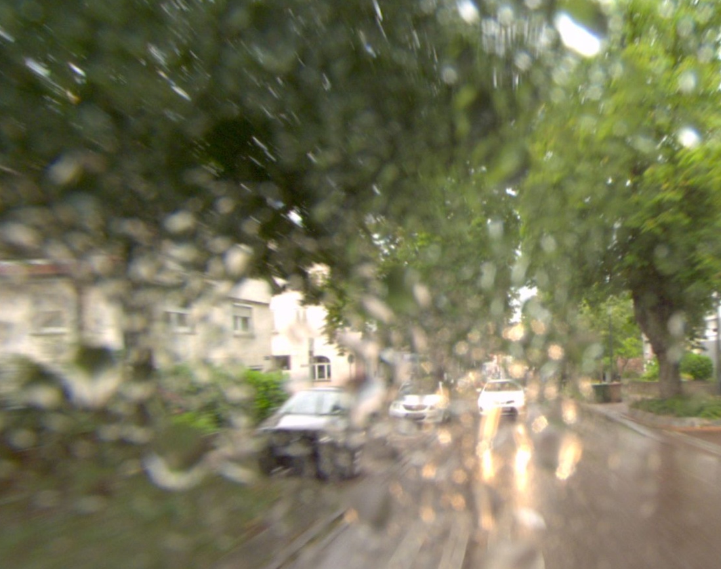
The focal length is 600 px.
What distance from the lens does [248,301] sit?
27.3m

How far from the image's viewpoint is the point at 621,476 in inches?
333

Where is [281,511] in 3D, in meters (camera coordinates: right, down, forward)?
(-0.83, 2.56, 6.82)

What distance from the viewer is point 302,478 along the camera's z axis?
10.3m

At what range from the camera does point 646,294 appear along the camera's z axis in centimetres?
1566

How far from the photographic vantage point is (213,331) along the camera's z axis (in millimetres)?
24658

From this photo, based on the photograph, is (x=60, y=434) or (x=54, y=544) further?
(x=60, y=434)

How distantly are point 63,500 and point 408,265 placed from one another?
18351 mm

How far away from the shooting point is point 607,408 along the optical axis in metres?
25.7

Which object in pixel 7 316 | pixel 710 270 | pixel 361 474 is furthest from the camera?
pixel 7 316

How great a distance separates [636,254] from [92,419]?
37.2 ft

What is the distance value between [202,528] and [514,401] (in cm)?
1586

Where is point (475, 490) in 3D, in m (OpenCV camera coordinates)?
(1.69, 2.98, 8.27)

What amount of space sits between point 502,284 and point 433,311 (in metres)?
3.60

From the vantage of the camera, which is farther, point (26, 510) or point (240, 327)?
point (240, 327)

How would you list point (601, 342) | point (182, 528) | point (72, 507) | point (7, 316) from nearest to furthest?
point (182, 528)
point (72, 507)
point (7, 316)
point (601, 342)

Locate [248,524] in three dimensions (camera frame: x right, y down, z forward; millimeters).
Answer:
(-1015, 2305, 5860)

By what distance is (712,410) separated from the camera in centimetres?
1390

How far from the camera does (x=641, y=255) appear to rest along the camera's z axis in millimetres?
13417

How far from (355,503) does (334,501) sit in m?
0.27

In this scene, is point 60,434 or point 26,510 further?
point 60,434

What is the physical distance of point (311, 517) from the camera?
260 inches

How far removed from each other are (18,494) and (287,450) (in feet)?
11.3
